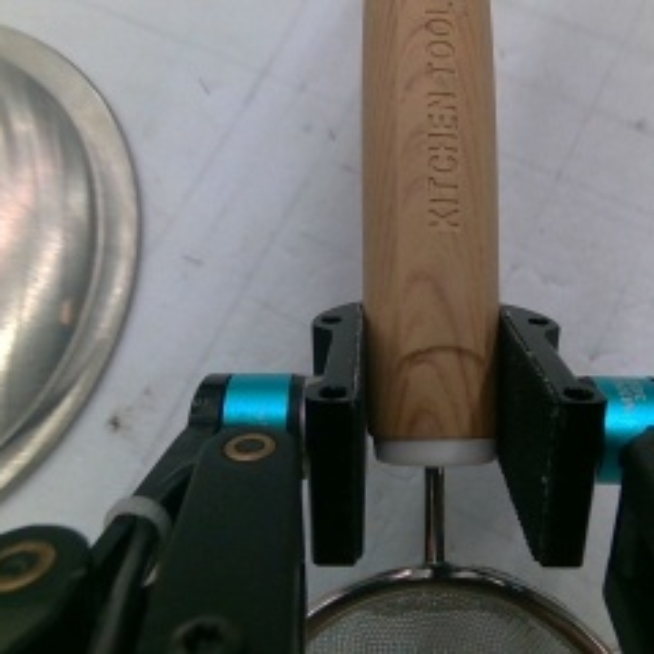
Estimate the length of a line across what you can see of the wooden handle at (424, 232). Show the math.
Physical size ~ 1.9 cm
Edge pixels: (366, 232), (497, 232)
Apparent size = 497 - 366 = 131 px
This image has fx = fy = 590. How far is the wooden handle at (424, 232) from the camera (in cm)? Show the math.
Distance from the camera = focal length * physical size / apparent size = 590 * 1.9 / 131 = 8.6 cm
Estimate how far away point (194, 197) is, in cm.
14.9
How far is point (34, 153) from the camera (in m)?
0.153
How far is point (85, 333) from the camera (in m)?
0.141
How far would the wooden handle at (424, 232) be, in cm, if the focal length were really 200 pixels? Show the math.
Distance from the camera = focal length * physical size / apparent size = 200 * 1.9 / 131 = 2.9 cm
